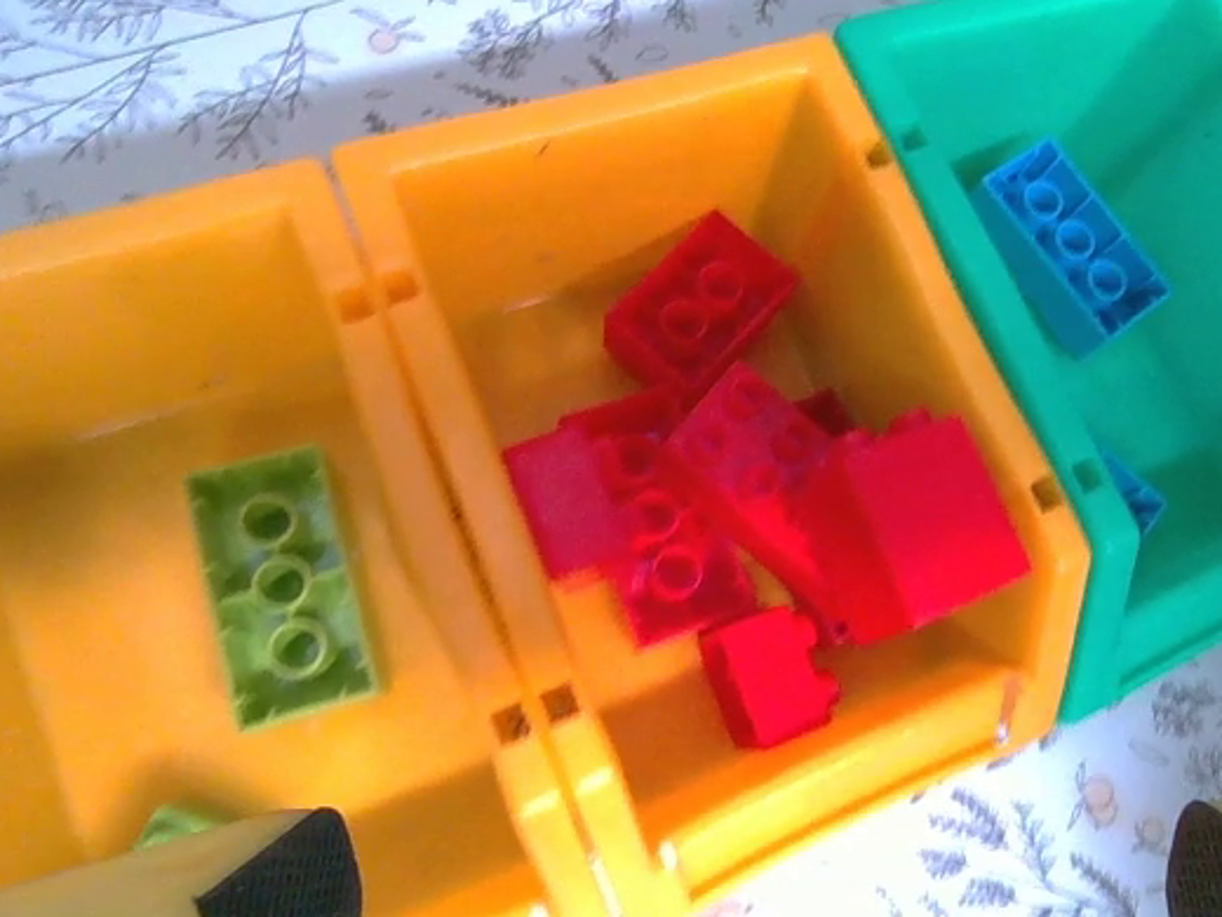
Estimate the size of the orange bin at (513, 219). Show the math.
Real size ≈ 18.0 cm
Opposite edges: (552, 98), (888, 797)
Size in the image = sqrt((888 - 552)^2 + (797 - 98)^2) = 776 px
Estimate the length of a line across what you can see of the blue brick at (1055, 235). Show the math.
Real size ≈ 6.4 cm
Opposite edges: (1004, 165), (1123, 329)
Size in the image = sqrt((1123 - 1004)^2 + (329 - 165)^2) = 203 px
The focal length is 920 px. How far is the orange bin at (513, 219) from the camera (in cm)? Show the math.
Distance from the camera = focal length * real size / size in the image = 920 * 18.0 / 776 = 21.3 cm
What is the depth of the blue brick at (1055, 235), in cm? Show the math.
Distance from the camera = focal length * real size / size in the image = 920 * 6.4 / 203 = 29.0 cm
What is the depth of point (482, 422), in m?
0.179
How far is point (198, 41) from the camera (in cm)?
26.9
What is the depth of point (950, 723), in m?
0.224
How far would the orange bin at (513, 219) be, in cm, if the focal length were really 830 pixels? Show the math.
Distance from the camera = focal length * real size / size in the image = 830 * 18.0 / 776 = 19.3 cm
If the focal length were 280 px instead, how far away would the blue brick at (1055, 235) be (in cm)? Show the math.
Distance from the camera = focal length * real size / size in the image = 280 * 6.4 / 203 = 8.8 cm
